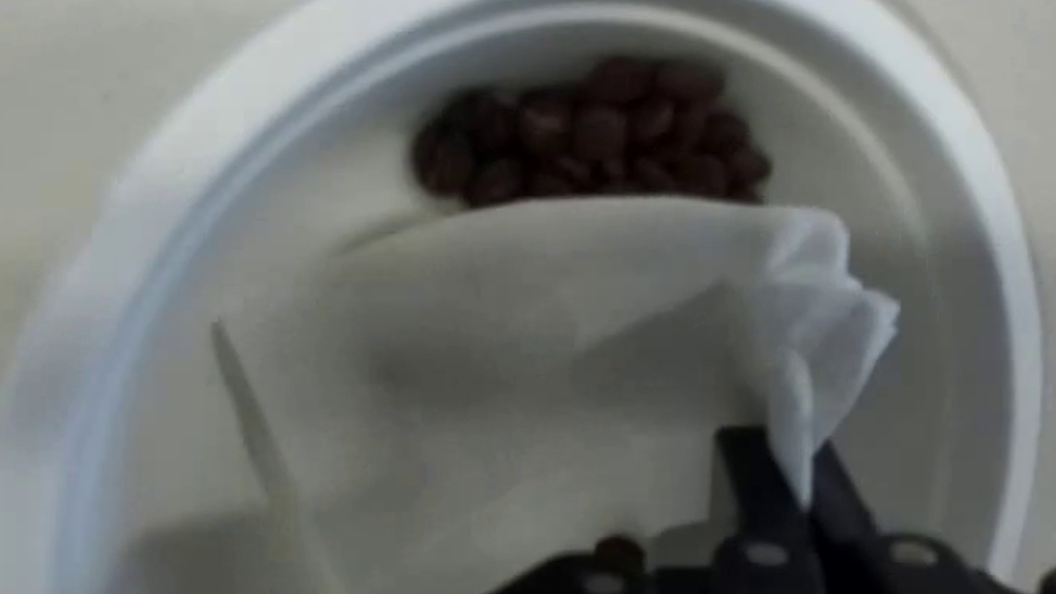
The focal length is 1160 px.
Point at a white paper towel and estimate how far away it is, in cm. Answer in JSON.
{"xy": [494, 378], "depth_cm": 17.6}
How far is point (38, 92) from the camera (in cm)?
16.5
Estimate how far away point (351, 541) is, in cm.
18.3
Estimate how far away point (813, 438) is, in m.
0.157
